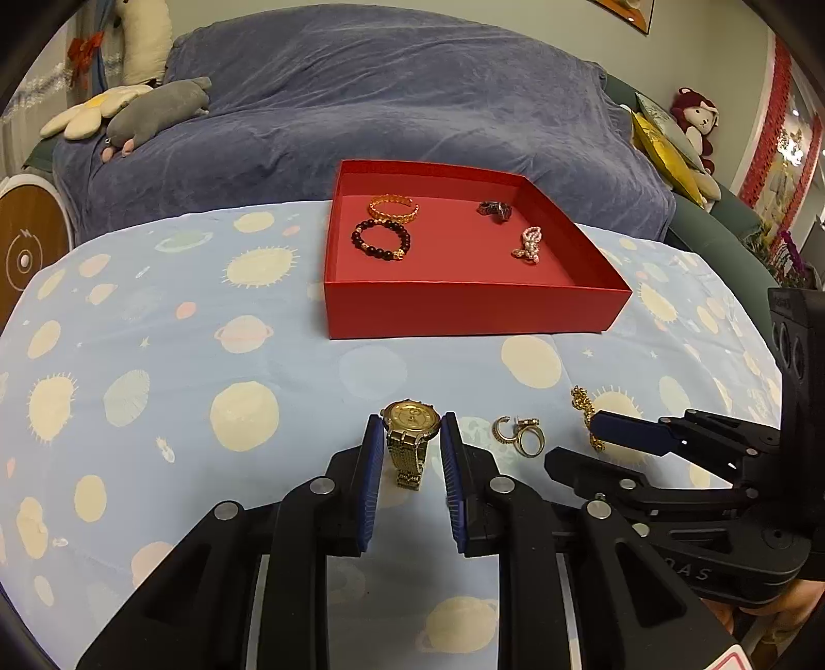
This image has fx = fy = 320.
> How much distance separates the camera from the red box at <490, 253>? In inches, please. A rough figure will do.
12
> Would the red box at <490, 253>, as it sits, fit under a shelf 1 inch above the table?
Nope.
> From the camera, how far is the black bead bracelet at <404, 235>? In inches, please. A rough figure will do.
12
